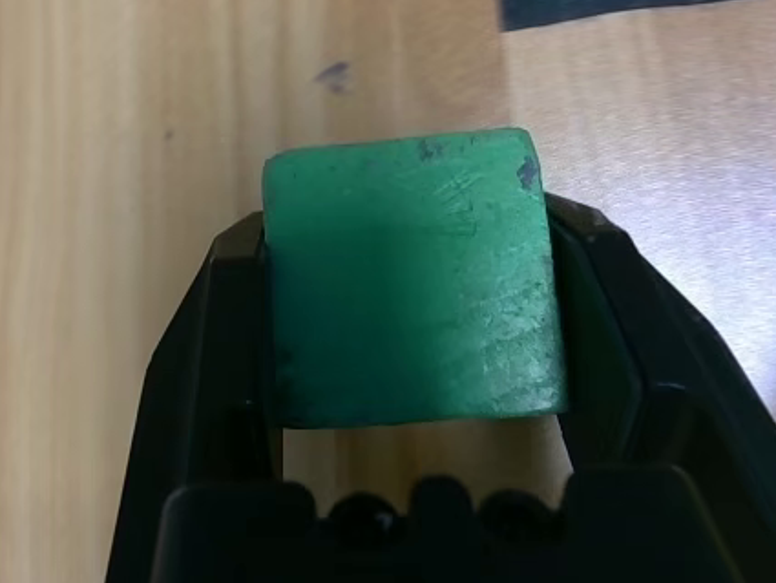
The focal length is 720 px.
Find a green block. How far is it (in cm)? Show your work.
Location: (411, 254)
Opposite edges: (403, 140), (423, 421)
Size in the image = √((423 - 403)² + (421 - 140)²) = 282 px
True size ≈ 4.2 cm
Depth = focal length · true size / size in the image = 720 · 4.2 / 282 = 10.7 cm
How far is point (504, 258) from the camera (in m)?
0.107
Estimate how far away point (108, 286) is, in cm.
16.5
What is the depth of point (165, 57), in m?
0.172
